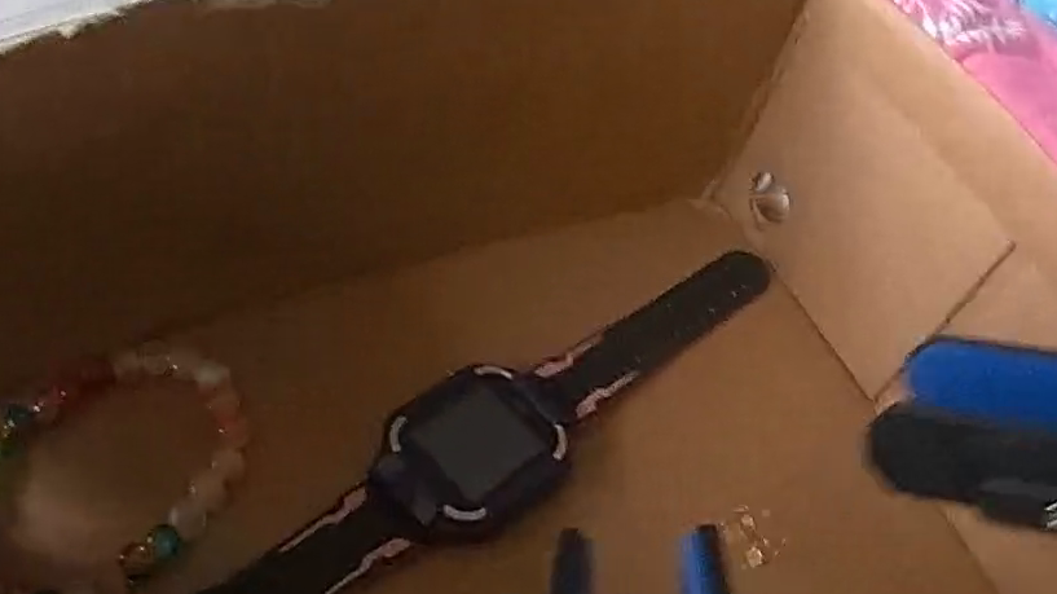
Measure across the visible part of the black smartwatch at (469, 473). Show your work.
Real span ≈ 4.3 cm
Edges: (420, 394), (505, 530)
Apparent span = √((505 - 420)² + (530 - 394)²) = 160 px
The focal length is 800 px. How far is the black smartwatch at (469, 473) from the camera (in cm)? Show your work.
Depth = focal length × real span / apparent span = 800 × 4.3 / 160 = 21.5 cm
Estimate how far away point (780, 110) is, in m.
0.268
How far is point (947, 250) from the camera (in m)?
0.227
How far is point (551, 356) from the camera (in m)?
0.245
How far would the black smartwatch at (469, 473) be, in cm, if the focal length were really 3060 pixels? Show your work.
Depth = focal length × real span / apparent span = 3060 × 4.3 / 160 = 82.2 cm
